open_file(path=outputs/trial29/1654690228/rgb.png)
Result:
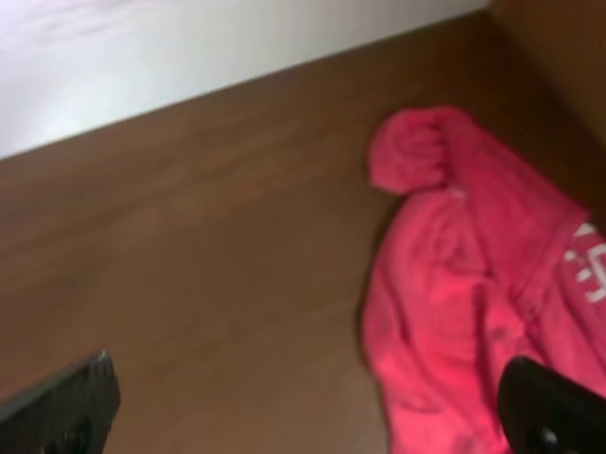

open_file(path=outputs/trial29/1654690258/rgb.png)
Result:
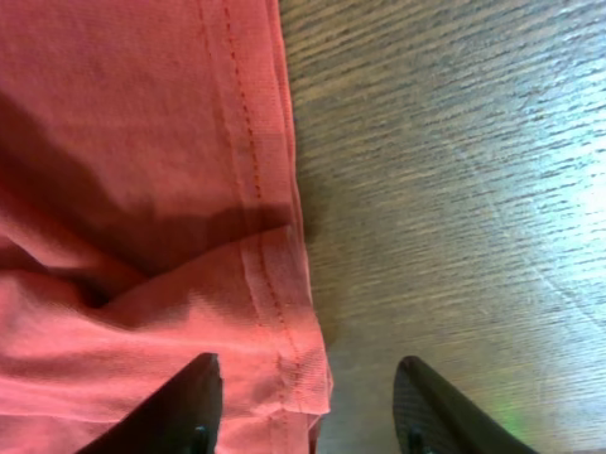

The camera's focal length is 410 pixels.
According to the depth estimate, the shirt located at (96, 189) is 120 millimetres from the camera.
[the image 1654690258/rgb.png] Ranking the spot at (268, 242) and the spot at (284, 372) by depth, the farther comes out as the spot at (284, 372).
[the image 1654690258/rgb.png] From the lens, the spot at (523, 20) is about 85 millimetres away.
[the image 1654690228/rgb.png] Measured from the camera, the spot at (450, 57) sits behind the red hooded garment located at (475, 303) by 158 millimetres.
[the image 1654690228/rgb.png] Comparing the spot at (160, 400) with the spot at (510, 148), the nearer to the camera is the spot at (160, 400).
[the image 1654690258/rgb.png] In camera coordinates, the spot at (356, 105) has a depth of 99 millimetres.
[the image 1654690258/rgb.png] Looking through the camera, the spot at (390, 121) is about 100 millimetres away.
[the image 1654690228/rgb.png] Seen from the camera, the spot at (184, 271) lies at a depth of 406 millimetres.
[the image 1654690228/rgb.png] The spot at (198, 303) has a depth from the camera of 392 millimetres.
